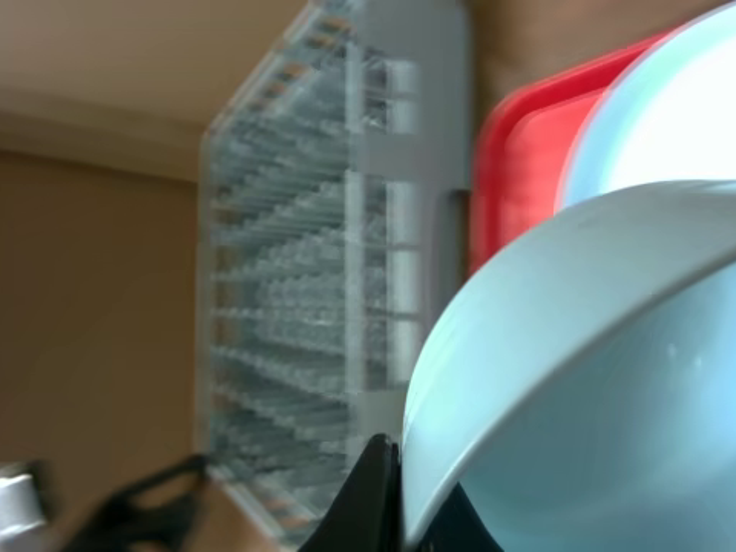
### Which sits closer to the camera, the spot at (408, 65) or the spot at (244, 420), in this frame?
The spot at (408, 65)

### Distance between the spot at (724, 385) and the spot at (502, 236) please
Roughly 24.0 cm

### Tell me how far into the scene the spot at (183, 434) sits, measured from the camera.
Roughly 85.7 cm

